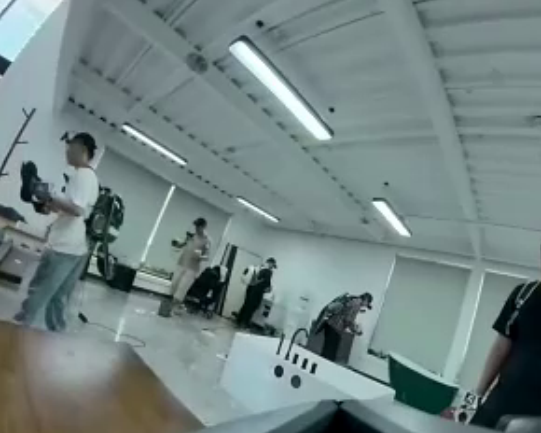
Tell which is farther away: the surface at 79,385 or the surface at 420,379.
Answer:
surface at 420,379
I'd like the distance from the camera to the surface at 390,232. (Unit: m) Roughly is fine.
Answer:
4.1
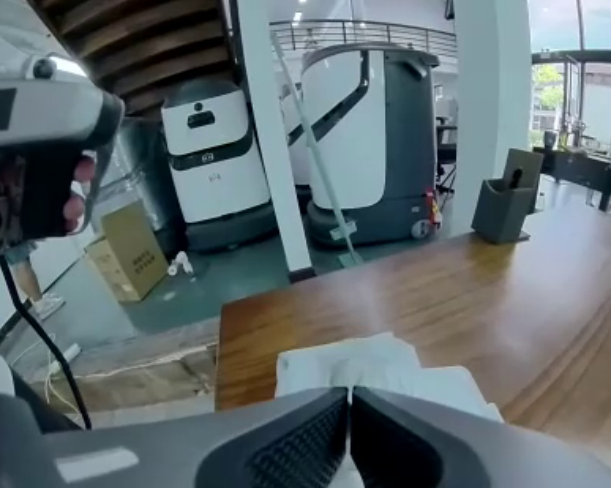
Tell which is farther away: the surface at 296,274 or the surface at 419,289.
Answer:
surface at 296,274
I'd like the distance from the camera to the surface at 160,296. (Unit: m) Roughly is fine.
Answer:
1.3
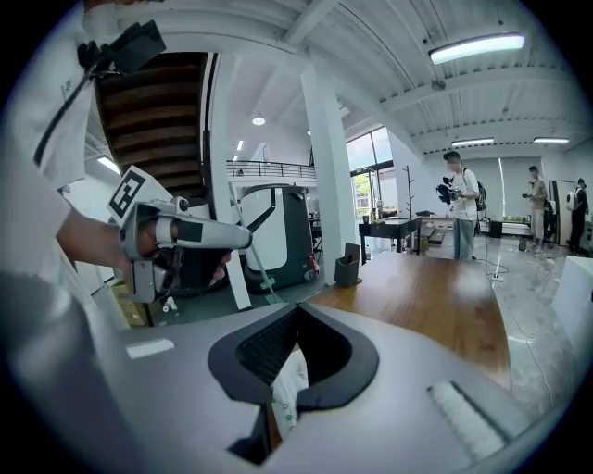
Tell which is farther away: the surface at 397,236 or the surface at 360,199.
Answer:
surface at 360,199
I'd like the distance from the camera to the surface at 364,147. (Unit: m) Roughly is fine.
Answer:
5.3
